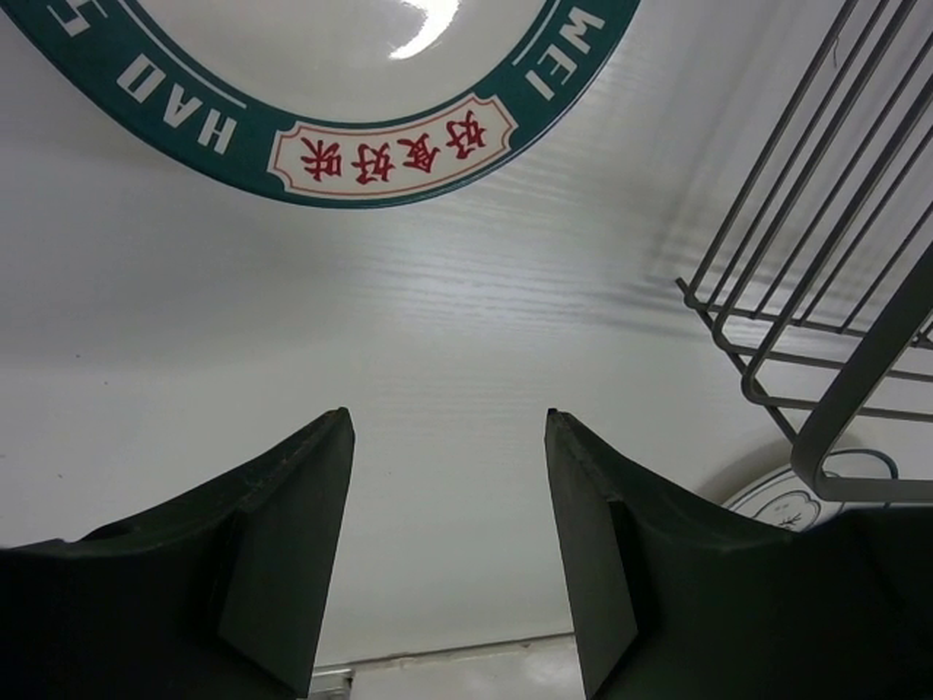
Query: sideways move needed to align with the plate seen at (x=325, y=102)?
[A] left 3.8 cm [B] right 3.8 cm
Result: A
Query: How far ahead of the fingertips is the plate seen at (x=325, y=102), measured along the gripper's pointing direction?
[A] 8.9 cm [B] 15.5 cm
Result: A
